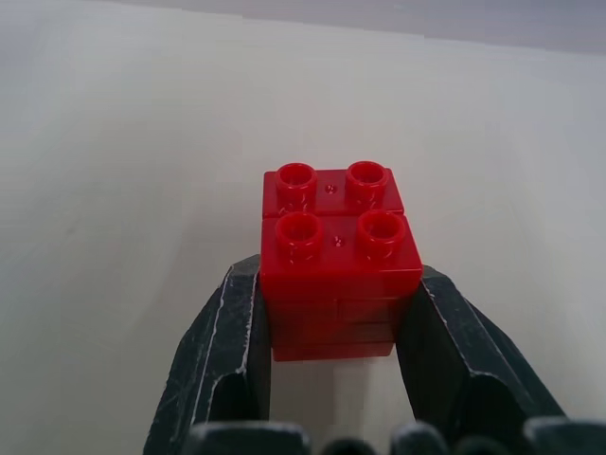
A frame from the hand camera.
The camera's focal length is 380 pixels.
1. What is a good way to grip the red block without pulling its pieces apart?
Squeeze it firmly but gently by its flat sides and keep it level while moving it.
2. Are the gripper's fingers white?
No, the gripper's fingers are black.
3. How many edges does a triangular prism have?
Nine edges
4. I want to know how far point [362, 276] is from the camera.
About 0.072 meters.
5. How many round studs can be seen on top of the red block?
There are four round studs on top.
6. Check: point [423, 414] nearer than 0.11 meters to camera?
Yes.
